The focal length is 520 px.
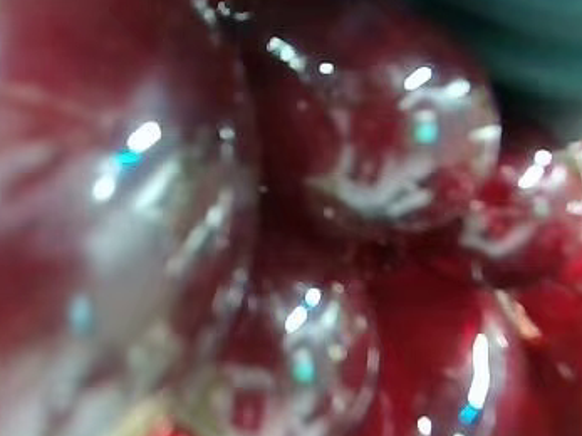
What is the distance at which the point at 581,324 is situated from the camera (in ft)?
0.220

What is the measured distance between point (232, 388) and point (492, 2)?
0.162ft

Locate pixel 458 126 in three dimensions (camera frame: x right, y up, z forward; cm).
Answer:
(1.7, 1.0, 5.7)

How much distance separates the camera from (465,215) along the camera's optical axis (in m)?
0.065

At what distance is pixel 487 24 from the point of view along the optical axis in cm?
6.0

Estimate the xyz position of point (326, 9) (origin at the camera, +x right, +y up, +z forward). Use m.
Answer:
(0.004, 0.022, 0.055)

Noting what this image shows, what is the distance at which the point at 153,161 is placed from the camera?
4.6 centimetres

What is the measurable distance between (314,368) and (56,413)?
0.026 metres

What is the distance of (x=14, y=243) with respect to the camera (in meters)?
0.041

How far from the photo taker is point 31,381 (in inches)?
1.70

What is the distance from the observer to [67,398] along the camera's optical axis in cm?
4.6

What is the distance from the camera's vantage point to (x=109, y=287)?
1.78 inches

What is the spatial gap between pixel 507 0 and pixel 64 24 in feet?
0.147

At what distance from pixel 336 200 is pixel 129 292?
23mm

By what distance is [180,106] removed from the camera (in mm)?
48

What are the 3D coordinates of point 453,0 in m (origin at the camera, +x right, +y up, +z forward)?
(0.018, 0.024, 0.059)
